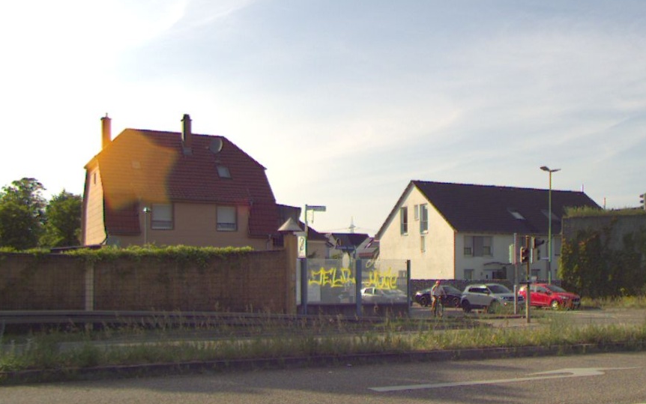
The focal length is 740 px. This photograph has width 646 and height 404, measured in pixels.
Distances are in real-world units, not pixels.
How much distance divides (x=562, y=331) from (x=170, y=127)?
38338 millimetres

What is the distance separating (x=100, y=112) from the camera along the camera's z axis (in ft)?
150

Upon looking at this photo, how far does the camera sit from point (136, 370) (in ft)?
30.1

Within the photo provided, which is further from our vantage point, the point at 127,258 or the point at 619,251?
the point at 619,251

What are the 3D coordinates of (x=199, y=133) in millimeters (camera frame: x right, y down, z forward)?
(-7983, -4271, 48703)

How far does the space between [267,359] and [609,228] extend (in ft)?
161

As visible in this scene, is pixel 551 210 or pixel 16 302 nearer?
pixel 16 302

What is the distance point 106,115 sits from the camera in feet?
150

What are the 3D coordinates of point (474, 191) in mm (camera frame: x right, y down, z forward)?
(13763, -875, 66683)

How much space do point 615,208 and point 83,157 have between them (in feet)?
123

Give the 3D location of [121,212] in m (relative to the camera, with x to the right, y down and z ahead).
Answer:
(-11.31, 0.60, 41.82)

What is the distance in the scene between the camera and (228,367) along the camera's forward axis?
9.53 metres

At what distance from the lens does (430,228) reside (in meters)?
63.1

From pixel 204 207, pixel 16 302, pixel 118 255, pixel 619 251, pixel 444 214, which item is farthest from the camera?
pixel 444 214

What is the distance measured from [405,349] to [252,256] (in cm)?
1212

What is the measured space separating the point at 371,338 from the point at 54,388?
5.05m

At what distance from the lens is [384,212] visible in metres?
69.9

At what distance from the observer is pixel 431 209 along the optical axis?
6308 cm

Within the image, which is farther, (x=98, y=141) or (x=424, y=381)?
(x=98, y=141)

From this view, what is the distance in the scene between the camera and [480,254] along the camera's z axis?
61737mm

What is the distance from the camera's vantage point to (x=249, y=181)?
153 ft

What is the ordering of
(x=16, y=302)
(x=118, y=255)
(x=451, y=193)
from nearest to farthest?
1. (x=16, y=302)
2. (x=118, y=255)
3. (x=451, y=193)

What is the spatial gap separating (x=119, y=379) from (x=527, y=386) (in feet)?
15.5
